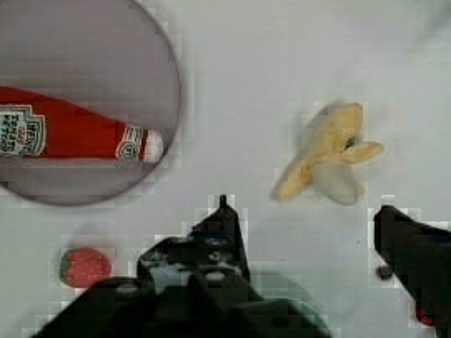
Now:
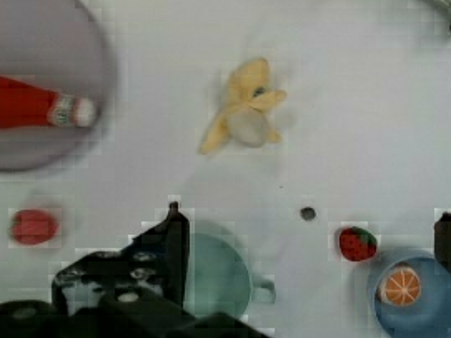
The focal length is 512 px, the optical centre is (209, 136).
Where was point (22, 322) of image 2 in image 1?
on the gripper
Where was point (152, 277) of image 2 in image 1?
on the gripper
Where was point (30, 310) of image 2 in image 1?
on the gripper
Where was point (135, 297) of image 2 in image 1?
on the gripper
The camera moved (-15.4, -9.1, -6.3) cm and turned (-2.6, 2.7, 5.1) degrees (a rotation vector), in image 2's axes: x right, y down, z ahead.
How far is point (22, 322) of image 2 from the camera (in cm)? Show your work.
Match in image 1: it moves with the camera, so can't triangulate
Estimated depth ≈ 9.3 cm
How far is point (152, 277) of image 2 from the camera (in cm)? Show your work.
Match in image 1: it moves with the camera, so can't triangulate
Estimated depth ≈ 11.3 cm
